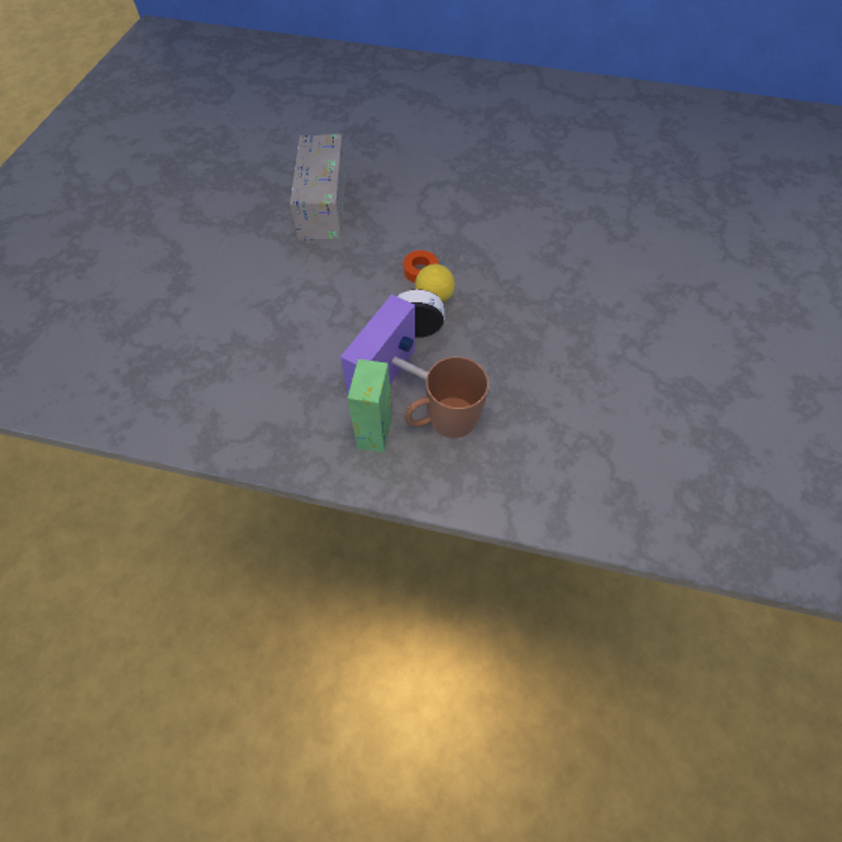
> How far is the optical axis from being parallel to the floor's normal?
29 degrees
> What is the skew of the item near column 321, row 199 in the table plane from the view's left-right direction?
89 degrees
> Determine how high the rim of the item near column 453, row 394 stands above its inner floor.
9.5 centimeters
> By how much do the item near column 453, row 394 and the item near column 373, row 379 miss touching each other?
2.5 centimeters
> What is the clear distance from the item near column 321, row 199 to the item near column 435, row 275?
19.0 centimeters
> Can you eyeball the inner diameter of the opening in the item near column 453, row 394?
8.2 centimeters
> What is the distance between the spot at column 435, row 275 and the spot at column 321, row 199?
25.8 centimeters
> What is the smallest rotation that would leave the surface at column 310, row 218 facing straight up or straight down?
90 degrees
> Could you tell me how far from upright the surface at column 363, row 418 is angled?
0 degrees
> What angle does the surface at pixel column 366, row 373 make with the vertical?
90 degrees
